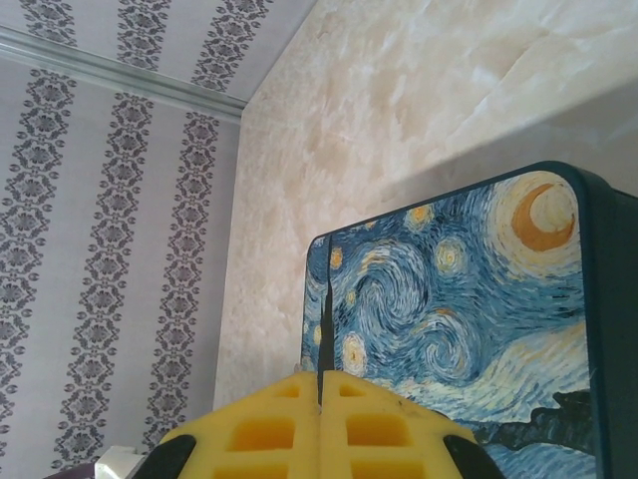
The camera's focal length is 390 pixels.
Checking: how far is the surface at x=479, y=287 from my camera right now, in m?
0.131 m
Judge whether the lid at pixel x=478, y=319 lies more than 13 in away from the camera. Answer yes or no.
No
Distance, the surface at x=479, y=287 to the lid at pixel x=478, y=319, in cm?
1.1 cm
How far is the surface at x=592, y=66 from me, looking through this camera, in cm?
18.2 cm
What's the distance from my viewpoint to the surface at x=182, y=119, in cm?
80.2 cm
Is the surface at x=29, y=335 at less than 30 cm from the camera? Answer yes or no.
No
